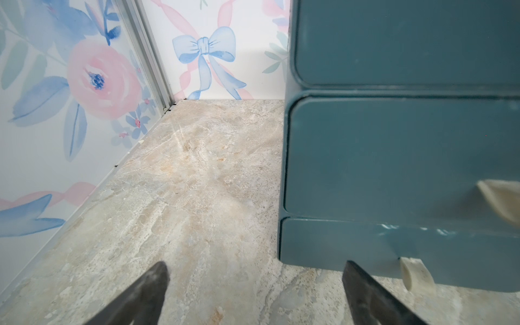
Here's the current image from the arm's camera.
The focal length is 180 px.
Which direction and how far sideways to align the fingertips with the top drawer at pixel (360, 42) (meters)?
0.037 meters right
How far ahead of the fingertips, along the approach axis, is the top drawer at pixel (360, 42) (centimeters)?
~1.4 centimeters
